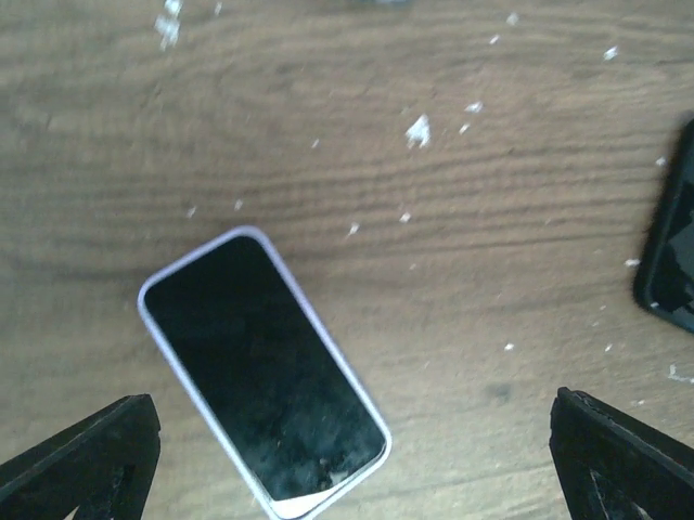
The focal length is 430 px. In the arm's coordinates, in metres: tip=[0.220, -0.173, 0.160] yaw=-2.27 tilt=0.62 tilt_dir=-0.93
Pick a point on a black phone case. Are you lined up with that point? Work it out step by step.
Black phone case: at (658, 233)
Where the gripper would land if lowered vertically: (313, 369)
Gap right in the image ≈ 0.228 m
Gap up in the image ≈ 0.082 m
Image right, in the arm's axes = (cos(yaw), sin(yaw)) = (cos(-2.27), sin(-2.27)) = (-0.644, -0.765)
Image up, in the arm's axes = (-sin(yaw), cos(yaw)) = (0.765, -0.644)
Move = gap right × image right + gap up × image up = 0.228 × (-0.644, -0.765) + 0.082 × (0.765, -0.644) = (-0.084, -0.227) m
New position = tip + move = (0.220, -0.173) + (-0.084, -0.227) = (0.136, -0.400) m
Distance to move = √((-0.084)² + (-0.227)²) = 0.242 m
Lined up (within 0.02 m)? 0.242 ≥ 0.02, so no
